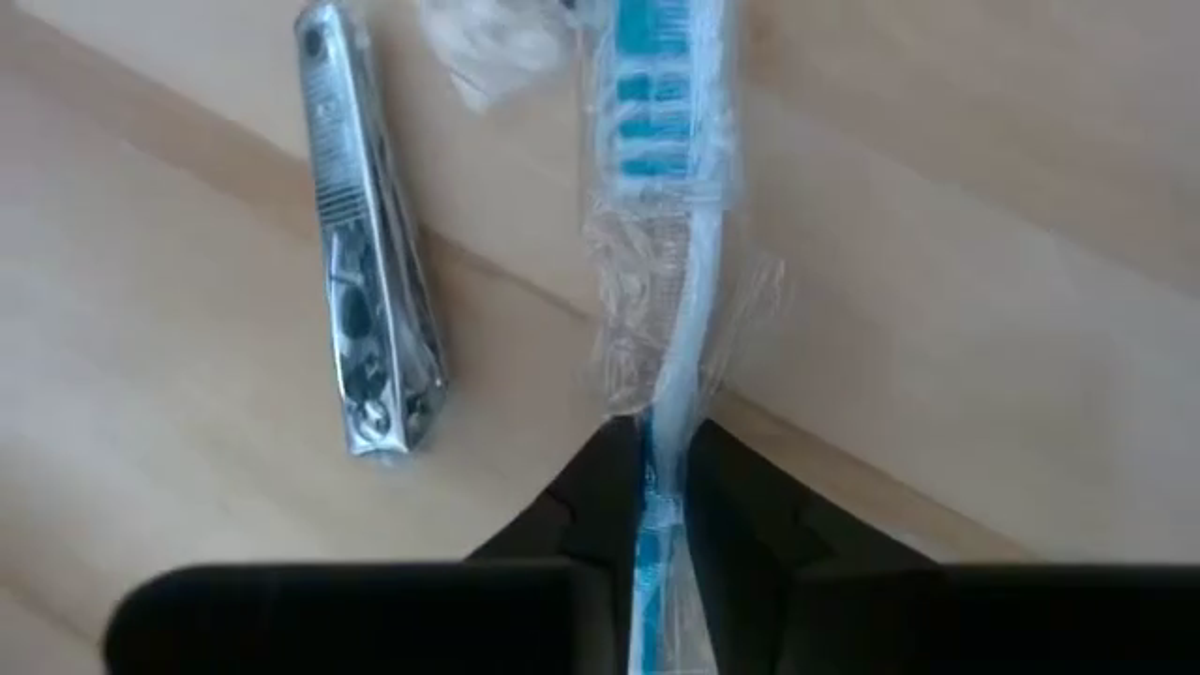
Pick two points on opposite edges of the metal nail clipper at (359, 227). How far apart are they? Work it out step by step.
Actual size ≈ 1.5 cm
Opposite edges: (321, 234), (408, 220)
Size in the image = √((408 − 321)² + (234 − 220)²) = 88 px
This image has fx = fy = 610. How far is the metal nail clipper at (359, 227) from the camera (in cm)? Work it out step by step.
Distance = focal length × actual size ÷ size in the image = 610 × 1.5 ÷ 88 = 10.4 cm
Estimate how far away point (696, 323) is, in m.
0.10
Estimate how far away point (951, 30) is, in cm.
9.1
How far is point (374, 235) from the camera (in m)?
0.11
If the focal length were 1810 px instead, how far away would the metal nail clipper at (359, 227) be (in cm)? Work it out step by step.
Distance = focal length × actual size ÷ size in the image = 1810 × 1.5 ÷ 88 = 30.9 cm
